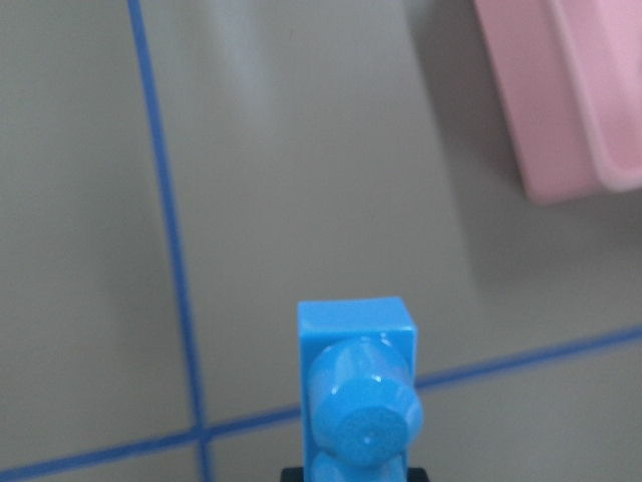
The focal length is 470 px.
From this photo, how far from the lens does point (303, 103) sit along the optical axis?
0.396 metres

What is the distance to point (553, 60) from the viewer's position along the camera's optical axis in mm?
320

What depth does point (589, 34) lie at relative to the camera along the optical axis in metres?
0.404

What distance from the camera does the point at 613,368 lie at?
384mm

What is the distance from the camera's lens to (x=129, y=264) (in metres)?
0.373

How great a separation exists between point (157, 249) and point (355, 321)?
0.927 ft

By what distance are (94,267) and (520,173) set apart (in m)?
0.359

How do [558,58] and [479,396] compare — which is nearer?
[558,58]

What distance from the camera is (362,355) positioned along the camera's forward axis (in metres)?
0.120

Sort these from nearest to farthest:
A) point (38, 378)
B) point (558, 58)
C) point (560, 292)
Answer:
point (558, 58) → point (38, 378) → point (560, 292)

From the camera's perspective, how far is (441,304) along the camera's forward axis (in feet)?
1.257

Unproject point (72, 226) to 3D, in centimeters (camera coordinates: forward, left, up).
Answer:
(37.4, 19.9, 1.4)

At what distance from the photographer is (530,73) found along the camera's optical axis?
1.141 feet

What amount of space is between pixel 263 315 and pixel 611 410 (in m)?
0.296

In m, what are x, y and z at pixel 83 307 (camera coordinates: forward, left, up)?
(0.367, 0.187, -0.050)

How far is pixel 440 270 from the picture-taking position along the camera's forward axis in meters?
0.386

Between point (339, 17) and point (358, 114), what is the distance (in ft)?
0.291

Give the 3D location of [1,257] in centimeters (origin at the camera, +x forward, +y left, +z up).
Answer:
(36.7, 25.3, -1.1)

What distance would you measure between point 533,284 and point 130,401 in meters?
0.336

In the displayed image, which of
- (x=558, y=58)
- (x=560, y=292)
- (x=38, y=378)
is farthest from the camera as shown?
(x=560, y=292)

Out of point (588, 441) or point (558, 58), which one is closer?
point (558, 58)

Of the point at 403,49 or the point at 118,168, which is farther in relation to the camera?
the point at 403,49

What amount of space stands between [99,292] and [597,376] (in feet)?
1.342
